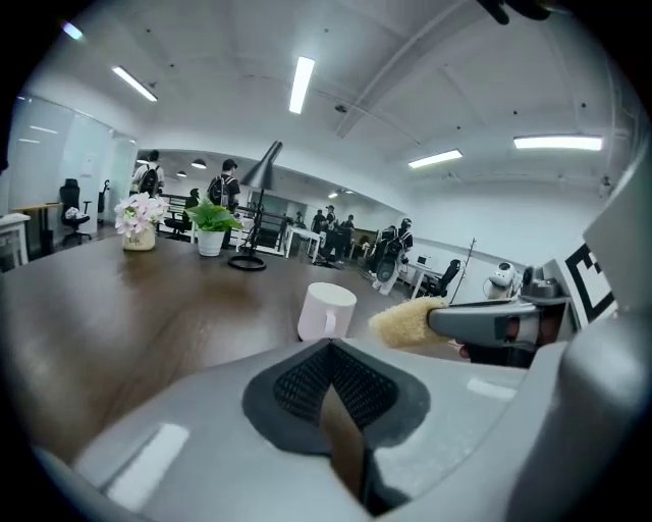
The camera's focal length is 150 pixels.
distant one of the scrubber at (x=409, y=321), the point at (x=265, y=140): The point at (x=265, y=140).
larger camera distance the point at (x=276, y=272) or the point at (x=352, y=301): The point at (x=276, y=272).
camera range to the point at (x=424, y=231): 12 feet.
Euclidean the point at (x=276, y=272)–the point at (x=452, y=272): 11 feet.
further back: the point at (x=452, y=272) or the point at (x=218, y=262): The point at (x=452, y=272).
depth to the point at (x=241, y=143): 9 feet.
